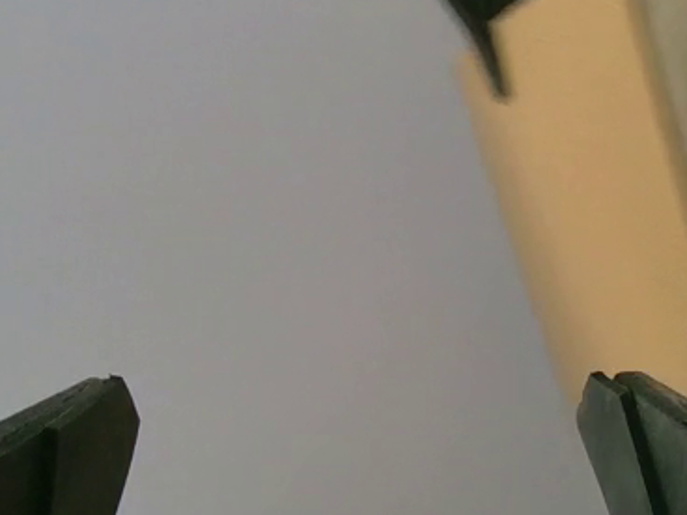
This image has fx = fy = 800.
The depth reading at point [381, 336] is 75.1 cm.
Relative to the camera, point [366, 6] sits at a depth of 80.0 cm.
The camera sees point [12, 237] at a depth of 72.7 cm.
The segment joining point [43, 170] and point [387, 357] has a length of 35.2 cm.
